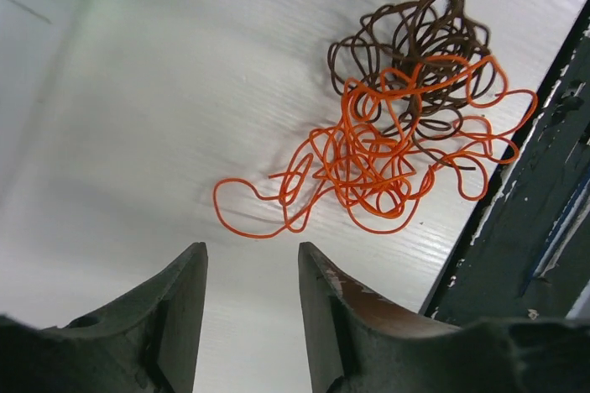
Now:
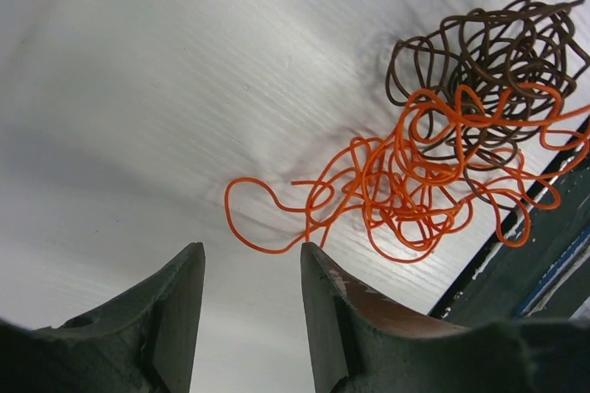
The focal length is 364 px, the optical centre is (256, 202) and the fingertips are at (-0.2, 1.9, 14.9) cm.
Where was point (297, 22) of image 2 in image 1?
[248, 46]
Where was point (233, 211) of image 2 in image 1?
[224, 208]
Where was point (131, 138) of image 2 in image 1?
[133, 162]
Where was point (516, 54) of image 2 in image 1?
[441, 33]
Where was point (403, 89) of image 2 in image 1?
[343, 81]
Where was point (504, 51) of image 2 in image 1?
[429, 33]
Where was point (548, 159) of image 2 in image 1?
[515, 119]
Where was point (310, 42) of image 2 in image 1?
[261, 59]
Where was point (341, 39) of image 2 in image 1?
[287, 51]
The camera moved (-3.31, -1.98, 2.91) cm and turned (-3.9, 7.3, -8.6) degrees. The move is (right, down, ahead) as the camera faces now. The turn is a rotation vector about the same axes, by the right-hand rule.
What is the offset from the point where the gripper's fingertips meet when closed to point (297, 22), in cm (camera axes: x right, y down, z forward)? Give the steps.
Same point in image 1: (248, 46)
Lens distortion: small
Corrected for the turn = (248, 46) rotated by (3.9, -7.3, 8.6) degrees = (227, 12)
Disparity in x = 227 - 297 = -70 px
Pixels from centre = 227 - 256 = -29 px
Depth = (focal length * move right - pixels from centre * move ahead) / disparity = (364 * (-3.31) - (-29) * 2.91) / (-70) = (-1204.84 - (-84.39)) / (-70) = -1120.45 / (-70) = 16.0 cm
Right of the camera = (x - centre x) * depth / focal length = (297 - 256) * 16.0 / 364 = 1.8 cm
Down from the camera = (y - centre y) * depth / focal length = (22 - 202) * 16.0 / 364 = -7.9 cm
Offset = (right, down, depth) - fingertips = (1.8, -7.9, 16.0) - (-0.2, 1.9, 14.9) = (2.0, -9.8, 1.1) cm
Between the fingers? no
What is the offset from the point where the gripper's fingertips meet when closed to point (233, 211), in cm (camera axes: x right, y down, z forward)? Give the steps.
Same point in image 1: (224, 208)
Lens distortion: small
Corrected for the turn = (224, 208) rotated by (3.9, -7.3, 8.6) degrees = (178, 175)
Disparity in x = 178 - 233 = -55 px
Pixels from centre = 178 - 256 = -78 px
Depth = (focal length * move right - pixels from centre * move ahead) / disparity = (364 * (-3.31) - (-78) * 2.91) / (-55) = (-1204.84 - (-226.98)) / (-55) = -977.86 / (-55) = 17.8 cm
Right of the camera = (x - centre x) * depth / focal length = (233 - 256) * 17.8 / 364 = -1.1 cm
Down from the camera = (y - centre y) * depth / focal length = (211 - 202) * 17.8 / 364 = 0.4 cm
Offset = (right, down, depth) - fingertips = (-1.1, 0.4, 17.8) - (-0.2, 1.9, 14.9) = (-0.9, -1.5, 2.9) cm
Between the fingers? no
